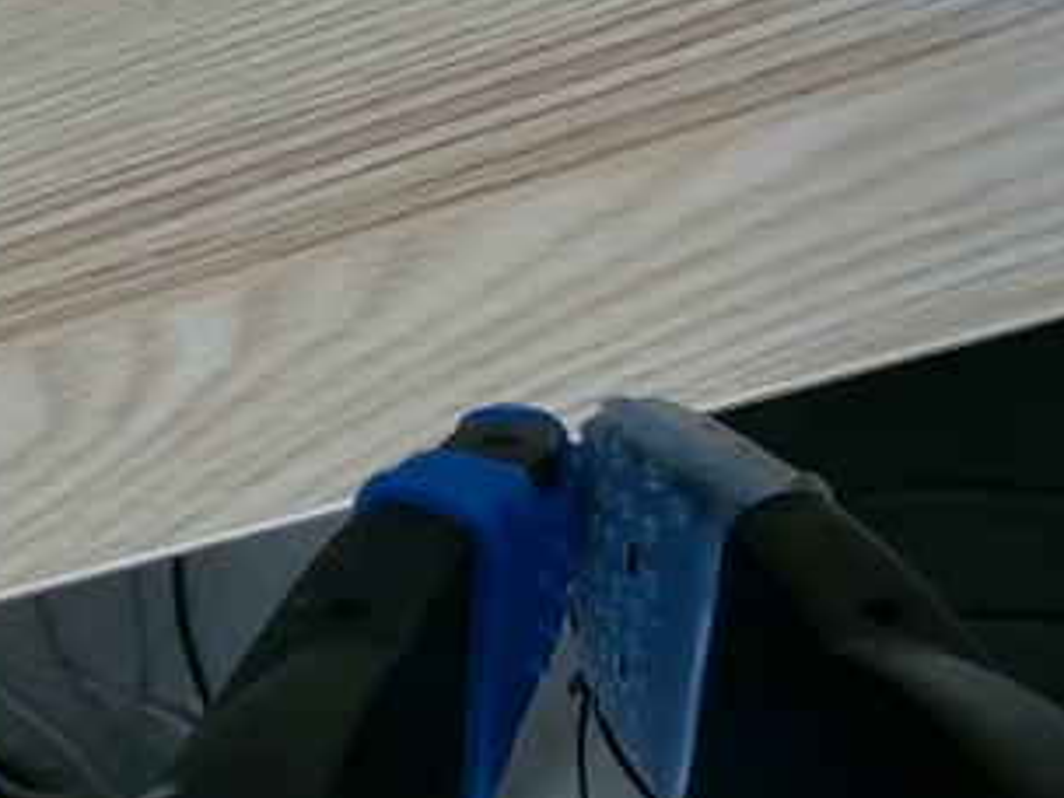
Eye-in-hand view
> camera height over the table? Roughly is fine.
The camera is at 18cm.
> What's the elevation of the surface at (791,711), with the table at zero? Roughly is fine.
Its height is 9cm.
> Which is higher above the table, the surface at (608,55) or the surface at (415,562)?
It's the surface at (415,562).
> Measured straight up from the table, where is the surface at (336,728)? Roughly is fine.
It's 11cm up.
